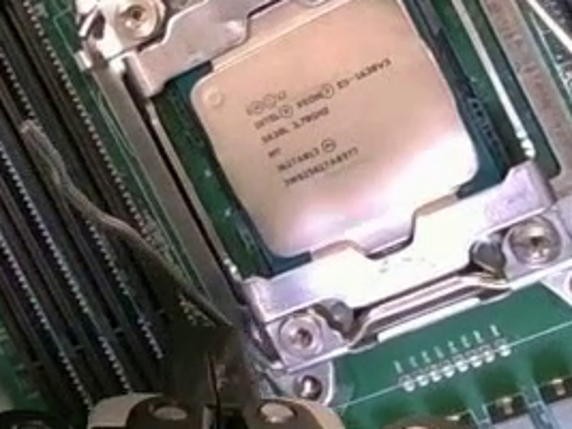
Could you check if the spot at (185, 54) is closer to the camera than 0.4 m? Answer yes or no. yes
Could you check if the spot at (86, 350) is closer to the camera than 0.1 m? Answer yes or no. no
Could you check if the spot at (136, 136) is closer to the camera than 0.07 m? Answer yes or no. no
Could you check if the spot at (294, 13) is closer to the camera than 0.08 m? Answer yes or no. no
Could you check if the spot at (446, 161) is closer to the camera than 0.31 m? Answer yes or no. yes
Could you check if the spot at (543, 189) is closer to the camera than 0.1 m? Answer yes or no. no
